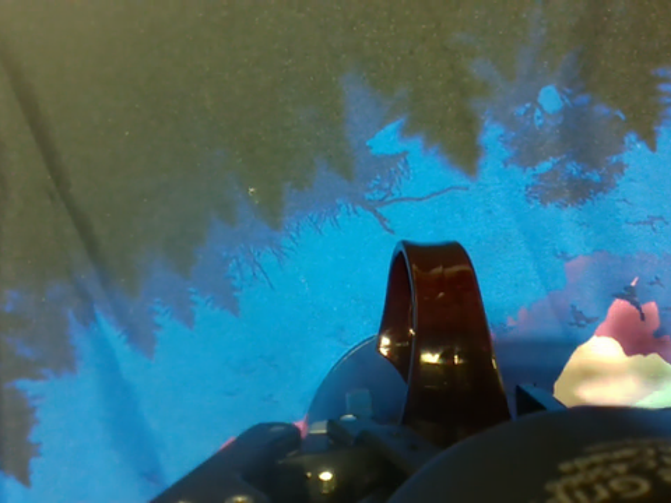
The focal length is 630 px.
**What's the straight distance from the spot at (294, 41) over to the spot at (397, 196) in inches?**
3.9 inches

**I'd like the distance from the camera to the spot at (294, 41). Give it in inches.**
13.3 inches

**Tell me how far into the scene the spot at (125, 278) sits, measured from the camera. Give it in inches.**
13.0 inches

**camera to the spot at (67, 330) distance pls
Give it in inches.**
12.8 inches

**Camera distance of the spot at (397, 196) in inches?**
13.3 inches

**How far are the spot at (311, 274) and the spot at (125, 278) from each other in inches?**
3.8 inches

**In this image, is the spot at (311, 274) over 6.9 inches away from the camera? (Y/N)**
Y

